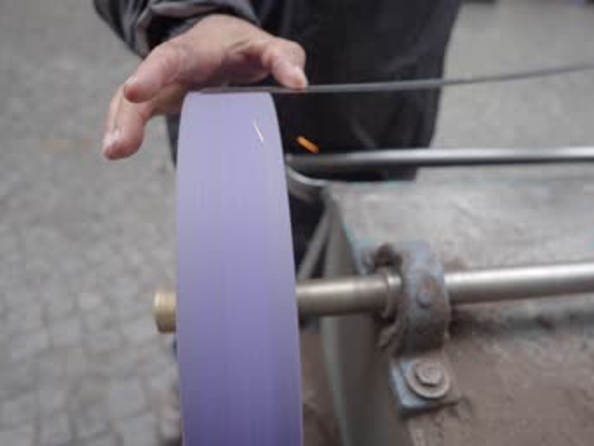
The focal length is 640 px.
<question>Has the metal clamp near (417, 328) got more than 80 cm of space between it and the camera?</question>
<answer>no</answer>
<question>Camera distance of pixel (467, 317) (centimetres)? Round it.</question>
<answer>54 cm</answer>
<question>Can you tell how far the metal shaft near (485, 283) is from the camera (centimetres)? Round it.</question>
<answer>51 cm</answer>
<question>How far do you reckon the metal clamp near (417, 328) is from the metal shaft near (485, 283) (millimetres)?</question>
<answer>68 mm</answer>
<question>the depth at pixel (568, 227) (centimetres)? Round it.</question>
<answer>64 cm</answer>
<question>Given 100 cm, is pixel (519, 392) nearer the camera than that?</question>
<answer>yes</answer>
